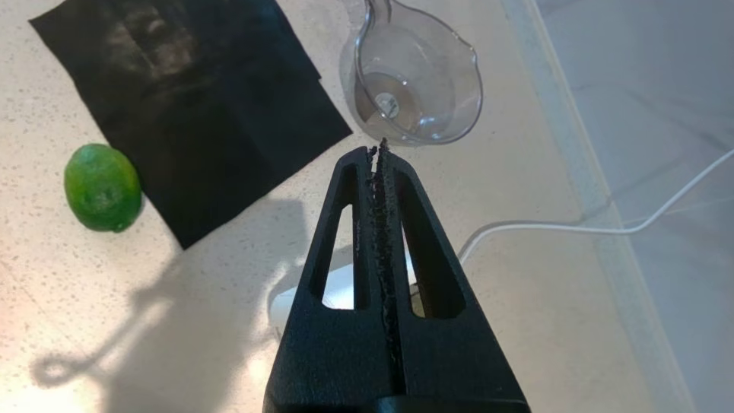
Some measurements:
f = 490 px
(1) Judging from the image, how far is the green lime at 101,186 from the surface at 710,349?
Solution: 75.2 centimetres
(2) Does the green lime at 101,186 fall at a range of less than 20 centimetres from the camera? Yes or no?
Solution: No
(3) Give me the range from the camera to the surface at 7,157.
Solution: 40.9 centimetres
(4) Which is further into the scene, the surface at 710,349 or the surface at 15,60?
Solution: The surface at 710,349
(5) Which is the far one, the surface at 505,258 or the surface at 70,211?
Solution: The surface at 505,258
